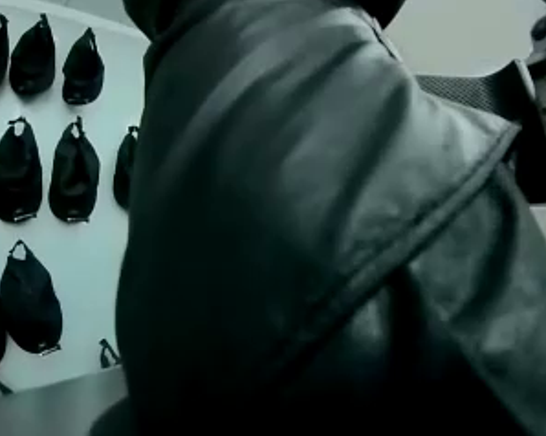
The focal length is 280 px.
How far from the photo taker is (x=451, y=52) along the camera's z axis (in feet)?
8.282

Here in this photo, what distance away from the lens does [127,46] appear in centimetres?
88.9

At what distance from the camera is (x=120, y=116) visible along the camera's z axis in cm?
85.6

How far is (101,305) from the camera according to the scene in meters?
0.731

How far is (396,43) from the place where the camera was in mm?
2399

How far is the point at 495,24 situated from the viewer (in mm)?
1900

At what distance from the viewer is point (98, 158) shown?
0.754 meters

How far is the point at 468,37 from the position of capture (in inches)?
86.61

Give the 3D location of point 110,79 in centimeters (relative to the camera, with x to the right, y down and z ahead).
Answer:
(-55.4, -43.8, 83.9)

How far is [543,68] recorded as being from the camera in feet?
0.304

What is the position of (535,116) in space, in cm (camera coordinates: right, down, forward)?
(12.8, -5.2, 9.2)
